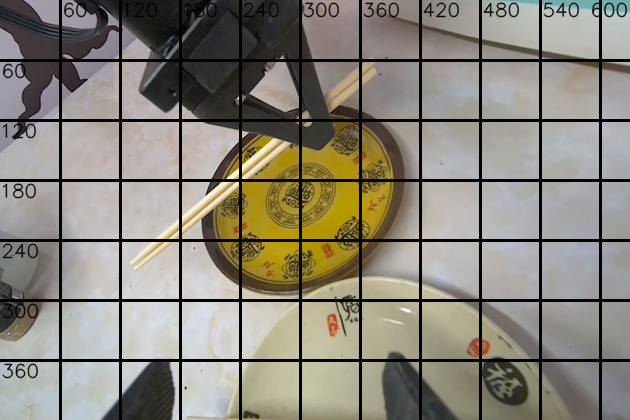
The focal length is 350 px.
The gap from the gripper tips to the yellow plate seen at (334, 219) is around 6 inches.
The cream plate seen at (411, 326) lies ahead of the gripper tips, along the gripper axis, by 3 inches.
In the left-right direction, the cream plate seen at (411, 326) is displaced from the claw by 3 inches right.
